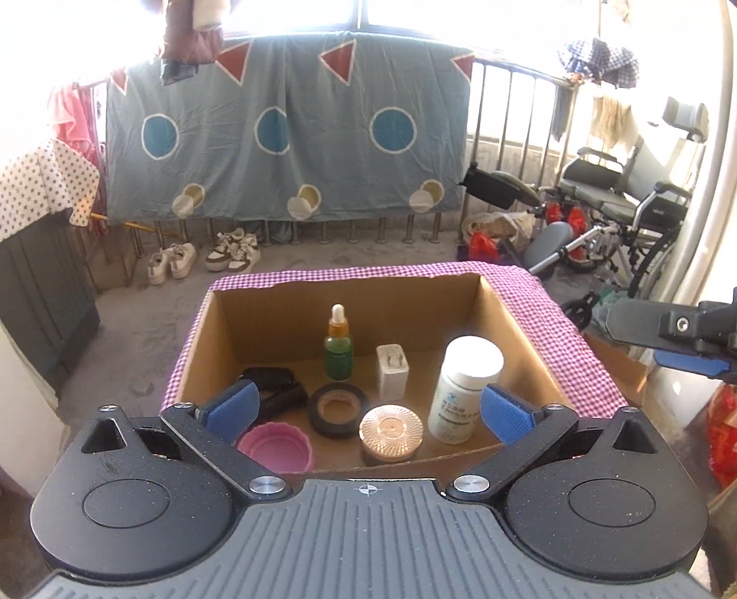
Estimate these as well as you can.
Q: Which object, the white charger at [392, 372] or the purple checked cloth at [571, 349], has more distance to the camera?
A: the purple checked cloth
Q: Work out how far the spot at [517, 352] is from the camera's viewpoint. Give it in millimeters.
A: 302 mm
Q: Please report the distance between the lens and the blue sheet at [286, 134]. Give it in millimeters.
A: 1295 mm
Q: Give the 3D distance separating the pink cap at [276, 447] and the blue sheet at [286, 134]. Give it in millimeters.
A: 1330 mm
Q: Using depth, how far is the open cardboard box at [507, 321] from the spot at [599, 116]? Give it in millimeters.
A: 1844 mm
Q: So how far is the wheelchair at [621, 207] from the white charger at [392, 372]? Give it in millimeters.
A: 1181 mm
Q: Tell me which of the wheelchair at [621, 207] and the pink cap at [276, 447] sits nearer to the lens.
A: the pink cap
